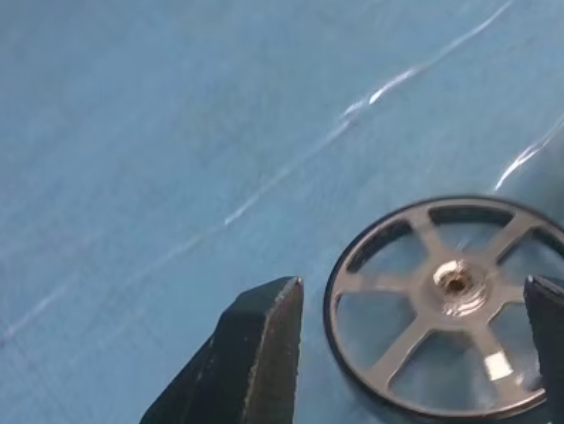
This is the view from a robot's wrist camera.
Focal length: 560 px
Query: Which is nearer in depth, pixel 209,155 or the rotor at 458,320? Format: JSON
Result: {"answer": "rotor at 458,320"}
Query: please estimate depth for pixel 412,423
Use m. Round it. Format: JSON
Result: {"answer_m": 0.17}
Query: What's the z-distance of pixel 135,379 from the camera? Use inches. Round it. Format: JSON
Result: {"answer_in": 8}
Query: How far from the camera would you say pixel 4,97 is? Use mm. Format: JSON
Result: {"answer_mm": 299}
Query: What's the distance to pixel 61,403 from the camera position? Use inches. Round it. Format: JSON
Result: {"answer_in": 8}
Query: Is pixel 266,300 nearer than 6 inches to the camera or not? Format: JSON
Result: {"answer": true}
